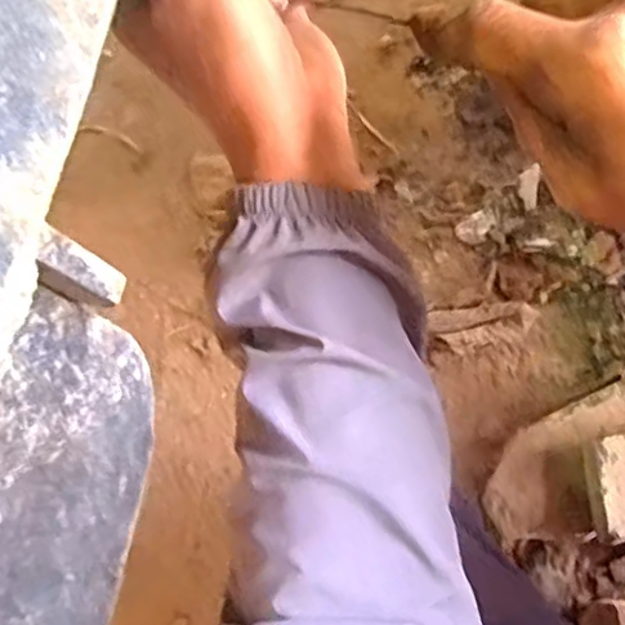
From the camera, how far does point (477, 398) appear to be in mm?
804

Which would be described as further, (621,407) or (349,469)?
(621,407)

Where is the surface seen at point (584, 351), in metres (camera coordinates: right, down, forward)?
(0.300, 0.043, 0.806)

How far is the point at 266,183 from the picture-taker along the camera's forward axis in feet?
0.995

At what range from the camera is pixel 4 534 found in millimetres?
195

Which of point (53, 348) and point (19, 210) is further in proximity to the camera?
point (53, 348)

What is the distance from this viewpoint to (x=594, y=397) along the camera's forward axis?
73.8 cm

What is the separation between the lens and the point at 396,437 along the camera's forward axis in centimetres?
30.9

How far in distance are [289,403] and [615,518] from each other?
1.538ft

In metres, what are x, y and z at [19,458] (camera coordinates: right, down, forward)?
(-0.069, 0.036, 0.196)

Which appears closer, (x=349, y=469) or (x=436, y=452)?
(x=349, y=469)

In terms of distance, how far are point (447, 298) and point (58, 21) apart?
2.485 feet

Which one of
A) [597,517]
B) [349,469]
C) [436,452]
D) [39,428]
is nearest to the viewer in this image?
[39,428]

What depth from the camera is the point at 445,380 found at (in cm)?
82.0

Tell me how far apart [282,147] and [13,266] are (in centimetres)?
20.7

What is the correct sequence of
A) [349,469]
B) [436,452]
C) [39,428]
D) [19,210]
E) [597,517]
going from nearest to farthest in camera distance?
1. [19,210]
2. [39,428]
3. [349,469]
4. [436,452]
5. [597,517]

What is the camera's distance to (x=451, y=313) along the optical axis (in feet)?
2.745

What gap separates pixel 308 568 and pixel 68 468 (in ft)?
0.369

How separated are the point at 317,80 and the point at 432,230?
0.565 metres

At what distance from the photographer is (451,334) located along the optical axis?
2.716 ft

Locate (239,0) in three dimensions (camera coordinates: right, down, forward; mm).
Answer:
(-26, -119, 305)

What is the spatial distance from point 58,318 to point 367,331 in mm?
141

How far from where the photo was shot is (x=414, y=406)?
31.6 cm
